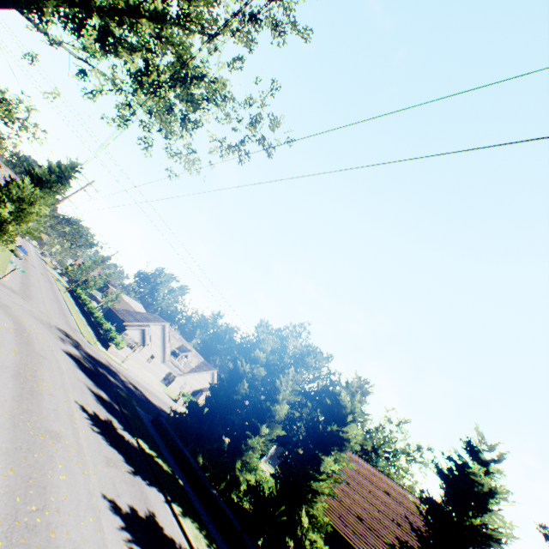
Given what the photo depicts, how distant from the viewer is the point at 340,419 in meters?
15.8

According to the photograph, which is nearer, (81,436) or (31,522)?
(31,522)

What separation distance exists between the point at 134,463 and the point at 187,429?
22.8ft

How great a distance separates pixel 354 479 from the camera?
60.8 feet

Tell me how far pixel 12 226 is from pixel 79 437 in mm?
13289

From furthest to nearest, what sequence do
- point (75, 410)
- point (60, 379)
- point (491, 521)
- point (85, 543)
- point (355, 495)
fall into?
point (355, 495) → point (60, 379) → point (75, 410) → point (491, 521) → point (85, 543)

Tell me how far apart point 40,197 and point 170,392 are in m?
37.4

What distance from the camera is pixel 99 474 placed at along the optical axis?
9.88 meters

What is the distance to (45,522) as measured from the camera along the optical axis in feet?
21.5

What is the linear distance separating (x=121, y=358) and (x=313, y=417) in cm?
2716

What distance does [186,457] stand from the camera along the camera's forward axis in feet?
56.6

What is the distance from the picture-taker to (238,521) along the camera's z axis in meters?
13.7

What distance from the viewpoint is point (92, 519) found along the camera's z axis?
7.76m

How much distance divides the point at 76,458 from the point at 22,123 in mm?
76686

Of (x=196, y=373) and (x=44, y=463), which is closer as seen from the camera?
(x=44, y=463)

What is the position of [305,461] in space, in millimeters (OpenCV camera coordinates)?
(1690, 10114, 14812)

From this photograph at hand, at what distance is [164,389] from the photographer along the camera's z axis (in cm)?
4291

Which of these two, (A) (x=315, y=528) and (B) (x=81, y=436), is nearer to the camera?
(B) (x=81, y=436)

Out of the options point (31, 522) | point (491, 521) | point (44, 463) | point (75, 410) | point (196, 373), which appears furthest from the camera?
point (196, 373)

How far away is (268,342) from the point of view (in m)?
23.0

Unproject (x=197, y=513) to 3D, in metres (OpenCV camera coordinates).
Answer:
(-3.67, 11.42, 13.12)

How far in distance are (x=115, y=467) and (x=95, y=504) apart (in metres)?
3.05

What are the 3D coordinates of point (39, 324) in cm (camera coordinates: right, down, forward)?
(-1760, 376, 2059)
